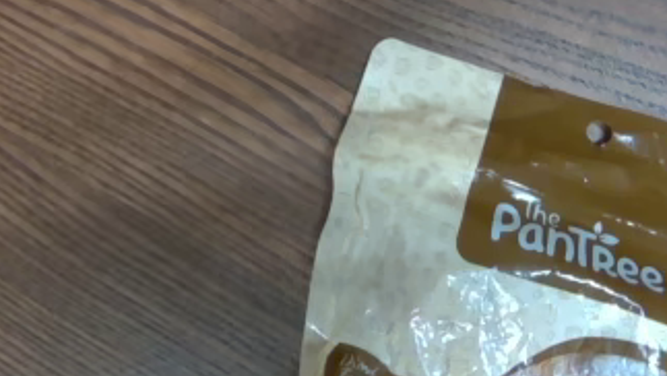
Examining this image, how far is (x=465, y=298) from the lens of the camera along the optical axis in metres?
0.20

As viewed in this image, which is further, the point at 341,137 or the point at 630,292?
the point at 341,137

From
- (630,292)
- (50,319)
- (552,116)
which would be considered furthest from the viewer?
(50,319)

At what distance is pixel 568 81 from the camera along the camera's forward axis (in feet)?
0.72

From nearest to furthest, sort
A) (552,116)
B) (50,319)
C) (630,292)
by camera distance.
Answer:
(630,292) < (552,116) < (50,319)

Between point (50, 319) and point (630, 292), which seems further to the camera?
point (50, 319)

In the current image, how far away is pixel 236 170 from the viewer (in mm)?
230

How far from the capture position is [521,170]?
0.684ft

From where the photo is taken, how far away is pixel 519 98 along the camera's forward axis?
8.62 inches

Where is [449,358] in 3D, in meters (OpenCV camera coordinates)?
(0.035, 0.052, 0.204)

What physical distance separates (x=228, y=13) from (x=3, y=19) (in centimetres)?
8.2

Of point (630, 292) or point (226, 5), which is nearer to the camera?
point (630, 292)

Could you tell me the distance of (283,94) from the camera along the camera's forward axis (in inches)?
8.95

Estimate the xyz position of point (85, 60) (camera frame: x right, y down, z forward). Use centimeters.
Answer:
(-8.7, -4.5, 23.3)

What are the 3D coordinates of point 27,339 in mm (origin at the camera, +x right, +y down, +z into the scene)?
(-110, 54, 238)

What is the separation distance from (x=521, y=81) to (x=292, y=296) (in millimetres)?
105

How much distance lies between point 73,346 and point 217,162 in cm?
8.4

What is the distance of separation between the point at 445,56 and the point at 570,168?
0.05 meters

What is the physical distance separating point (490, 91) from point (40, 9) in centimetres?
15.8

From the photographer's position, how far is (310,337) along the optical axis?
0.23 m

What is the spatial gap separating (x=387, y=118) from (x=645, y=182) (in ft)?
0.27

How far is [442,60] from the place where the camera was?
0.22 meters

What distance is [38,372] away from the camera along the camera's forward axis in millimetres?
239
